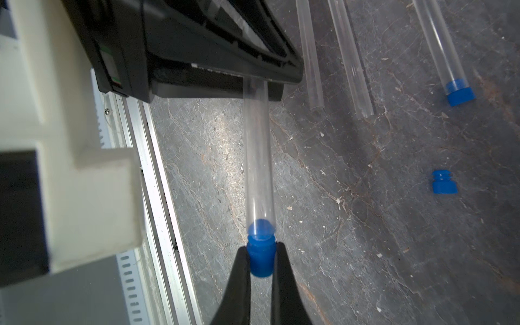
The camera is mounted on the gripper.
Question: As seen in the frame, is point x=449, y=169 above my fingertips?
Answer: yes

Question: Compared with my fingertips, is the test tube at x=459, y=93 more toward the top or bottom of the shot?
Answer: top

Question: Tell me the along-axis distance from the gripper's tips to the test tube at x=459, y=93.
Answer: ~10.9 centimeters

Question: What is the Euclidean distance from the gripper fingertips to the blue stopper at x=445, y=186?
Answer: ~18.7 centimeters

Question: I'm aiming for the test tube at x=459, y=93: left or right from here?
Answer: right

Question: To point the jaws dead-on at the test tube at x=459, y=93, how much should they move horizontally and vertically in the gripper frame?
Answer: right 18.2 centimeters; up 6.3 centimeters

